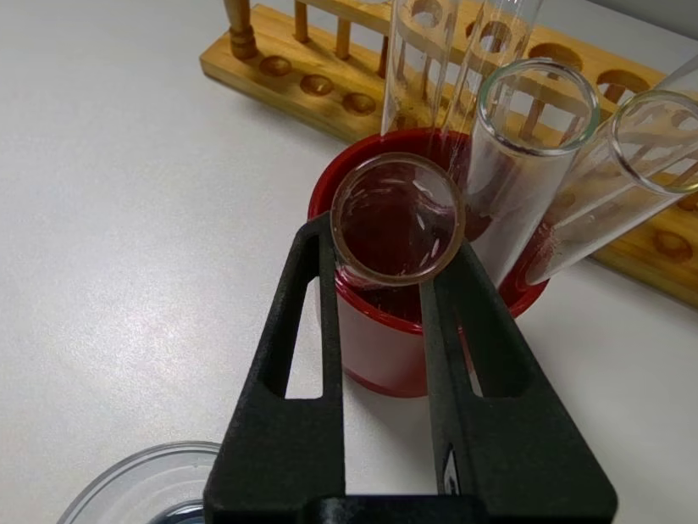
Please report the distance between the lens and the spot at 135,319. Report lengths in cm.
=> Around 25.1 centimeters
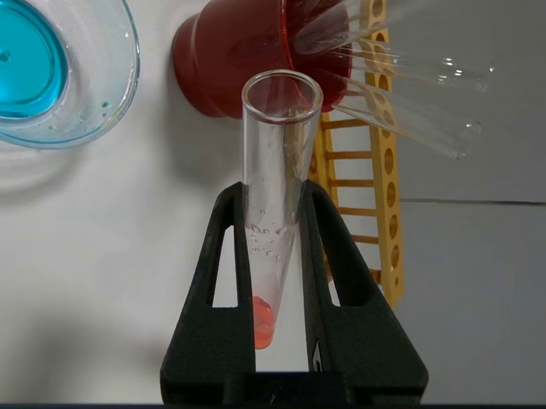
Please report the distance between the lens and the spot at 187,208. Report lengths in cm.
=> Around 24.9 centimeters
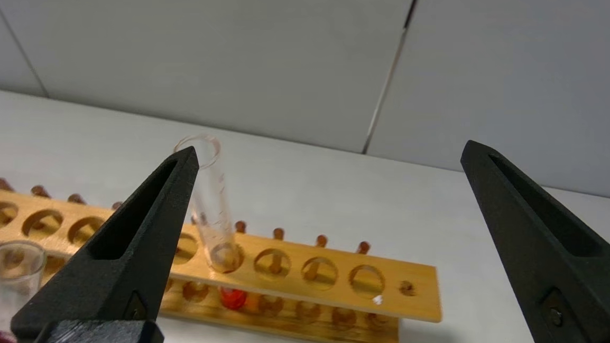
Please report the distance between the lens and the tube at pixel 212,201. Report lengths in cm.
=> Around 15.2 centimeters
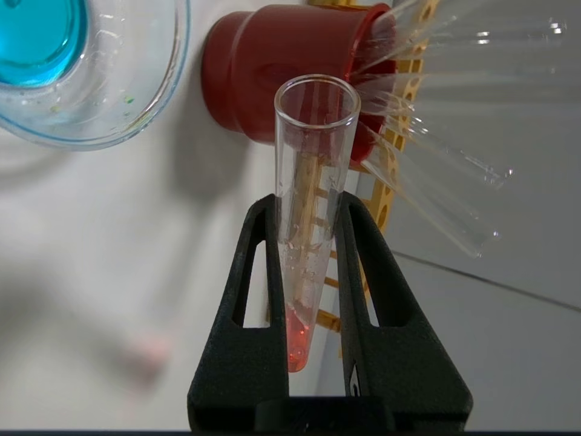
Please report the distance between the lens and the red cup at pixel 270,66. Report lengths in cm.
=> Around 19.3 centimeters
